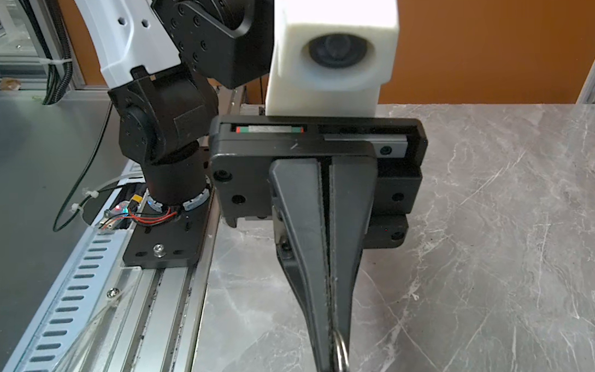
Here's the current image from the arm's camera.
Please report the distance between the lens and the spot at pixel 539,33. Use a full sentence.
In camera coordinates, the spot at pixel 539,33 has a depth of 65.7 centimeters.
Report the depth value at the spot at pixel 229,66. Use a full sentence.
Relative to the camera, the spot at pixel 229,66 sits at a depth of 24.1 centimeters.
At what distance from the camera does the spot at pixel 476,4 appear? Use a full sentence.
The depth of the spot at pixel 476,4 is 63.0 centimeters.
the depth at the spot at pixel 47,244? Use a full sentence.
From the lens, the spot at pixel 47,244 is about 40.9 centimeters away.
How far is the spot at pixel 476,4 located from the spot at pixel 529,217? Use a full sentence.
The vector from the spot at pixel 476,4 to the spot at pixel 529,217 has a length of 40.3 centimeters.
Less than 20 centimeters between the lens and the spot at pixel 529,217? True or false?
false
